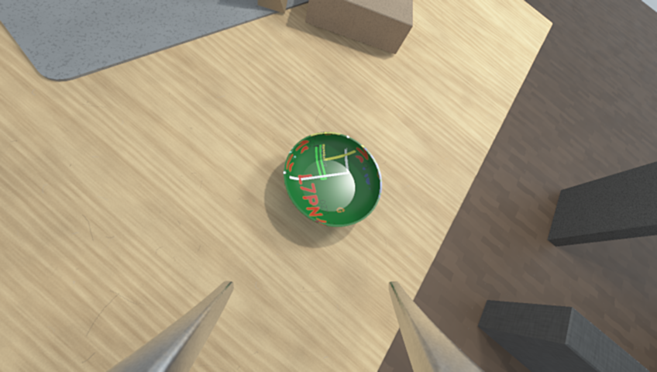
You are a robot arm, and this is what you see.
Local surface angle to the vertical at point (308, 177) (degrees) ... 90°
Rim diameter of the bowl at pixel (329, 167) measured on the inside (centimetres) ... 8.0 cm
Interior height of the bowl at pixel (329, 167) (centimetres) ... 2.0 cm
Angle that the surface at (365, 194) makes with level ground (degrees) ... 41°
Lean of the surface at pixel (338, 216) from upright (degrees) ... 53°
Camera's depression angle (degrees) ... 64°
